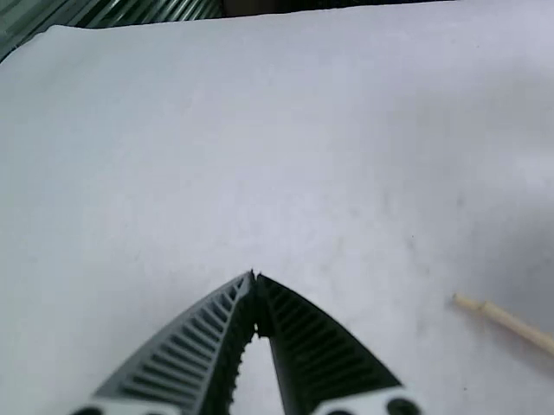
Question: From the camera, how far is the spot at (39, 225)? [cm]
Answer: Approx. 29 cm

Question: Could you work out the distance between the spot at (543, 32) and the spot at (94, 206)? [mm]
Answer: Approx. 369 mm

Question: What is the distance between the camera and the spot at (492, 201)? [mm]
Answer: Approx. 228 mm

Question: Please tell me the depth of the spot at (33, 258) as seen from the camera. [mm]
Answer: Approx. 269 mm

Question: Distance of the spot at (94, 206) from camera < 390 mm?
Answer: Yes

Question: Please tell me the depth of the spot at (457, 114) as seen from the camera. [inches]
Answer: Approx. 11 in

